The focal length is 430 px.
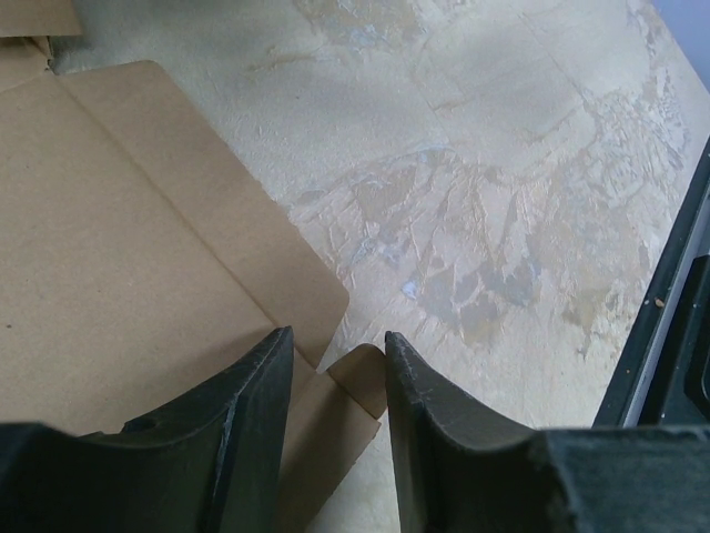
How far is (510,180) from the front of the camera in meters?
0.24

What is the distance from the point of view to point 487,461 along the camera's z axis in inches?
1.67

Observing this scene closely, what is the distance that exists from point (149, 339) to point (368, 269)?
0.284 ft

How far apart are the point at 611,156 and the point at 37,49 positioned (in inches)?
12.93

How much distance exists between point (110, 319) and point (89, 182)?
44 mm

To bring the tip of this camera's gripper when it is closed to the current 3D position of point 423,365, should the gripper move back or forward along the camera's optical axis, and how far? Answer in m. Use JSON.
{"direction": "back", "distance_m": 0.039}

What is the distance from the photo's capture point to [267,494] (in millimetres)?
107

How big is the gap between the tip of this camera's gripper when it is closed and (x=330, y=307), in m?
0.02

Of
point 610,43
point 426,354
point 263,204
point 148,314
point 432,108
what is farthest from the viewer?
point 610,43

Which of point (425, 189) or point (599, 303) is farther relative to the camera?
point (599, 303)

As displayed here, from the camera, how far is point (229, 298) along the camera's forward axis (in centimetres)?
14.7

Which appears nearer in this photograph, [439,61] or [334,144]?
[334,144]

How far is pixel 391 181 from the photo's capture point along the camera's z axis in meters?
0.20

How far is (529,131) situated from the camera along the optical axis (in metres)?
0.26

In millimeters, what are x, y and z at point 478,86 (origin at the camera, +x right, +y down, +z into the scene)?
(68, -107, 250)

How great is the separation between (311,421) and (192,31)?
15.5cm

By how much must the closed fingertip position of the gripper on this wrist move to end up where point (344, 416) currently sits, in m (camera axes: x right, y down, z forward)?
(0.002, 0.028, 0.007)

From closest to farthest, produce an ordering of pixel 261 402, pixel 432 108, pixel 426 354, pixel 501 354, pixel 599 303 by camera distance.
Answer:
pixel 261 402
pixel 426 354
pixel 501 354
pixel 432 108
pixel 599 303

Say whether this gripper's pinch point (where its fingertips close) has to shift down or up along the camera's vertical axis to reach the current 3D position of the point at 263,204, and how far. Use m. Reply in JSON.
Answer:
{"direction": "up", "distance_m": 0.049}

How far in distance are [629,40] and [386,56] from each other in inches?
11.26

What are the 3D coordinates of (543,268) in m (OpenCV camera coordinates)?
(0.099, -0.001, 0.236)

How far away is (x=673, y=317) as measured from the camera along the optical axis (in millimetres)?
300

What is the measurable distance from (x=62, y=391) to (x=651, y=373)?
0.30m

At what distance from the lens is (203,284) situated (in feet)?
0.47

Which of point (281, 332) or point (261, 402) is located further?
point (281, 332)

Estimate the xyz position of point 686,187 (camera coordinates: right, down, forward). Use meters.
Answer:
(0.268, -0.068, 0.353)

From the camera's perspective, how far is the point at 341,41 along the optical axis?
0.675 ft
